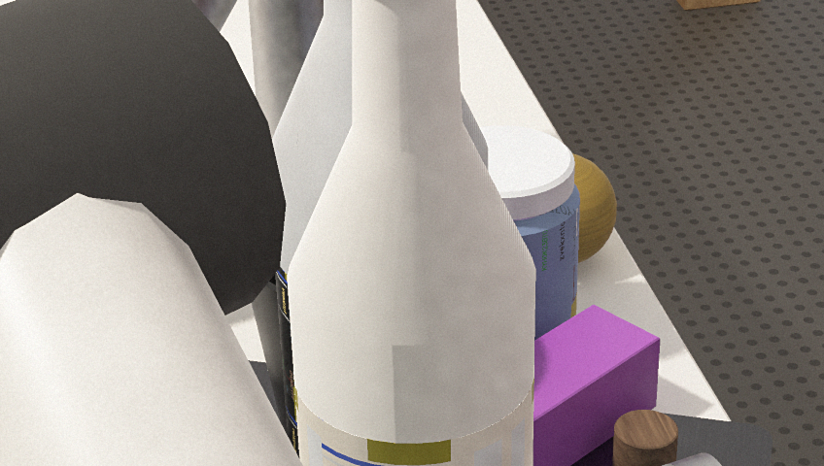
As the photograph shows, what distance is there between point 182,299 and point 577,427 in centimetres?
40.0

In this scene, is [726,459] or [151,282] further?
[726,459]

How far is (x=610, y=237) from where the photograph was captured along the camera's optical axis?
0.903 m

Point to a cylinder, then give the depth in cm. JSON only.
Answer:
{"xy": [644, 439], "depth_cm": 72.7}

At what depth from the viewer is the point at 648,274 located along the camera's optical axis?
2.527 m

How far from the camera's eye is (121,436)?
13.02 inches

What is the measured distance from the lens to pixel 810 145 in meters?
2.842

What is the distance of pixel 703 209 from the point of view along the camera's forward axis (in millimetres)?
2678

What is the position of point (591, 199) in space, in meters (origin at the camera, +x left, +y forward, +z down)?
(-0.087, 0.848, -0.016)

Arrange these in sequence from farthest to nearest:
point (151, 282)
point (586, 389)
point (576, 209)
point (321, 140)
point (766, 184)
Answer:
point (766, 184) → point (576, 209) → point (586, 389) → point (321, 140) → point (151, 282)

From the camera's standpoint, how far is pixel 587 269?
2.880ft

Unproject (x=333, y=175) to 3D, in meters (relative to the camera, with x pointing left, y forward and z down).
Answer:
(0.023, 0.513, -0.017)

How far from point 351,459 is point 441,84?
12.1 centimetres

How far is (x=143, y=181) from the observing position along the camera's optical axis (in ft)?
1.235

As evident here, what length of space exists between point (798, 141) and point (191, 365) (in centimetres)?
260.1

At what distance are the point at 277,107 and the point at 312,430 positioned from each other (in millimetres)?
352

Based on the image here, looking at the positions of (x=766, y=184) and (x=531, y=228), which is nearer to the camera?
(x=531, y=228)

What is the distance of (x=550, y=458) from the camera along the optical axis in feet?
2.398
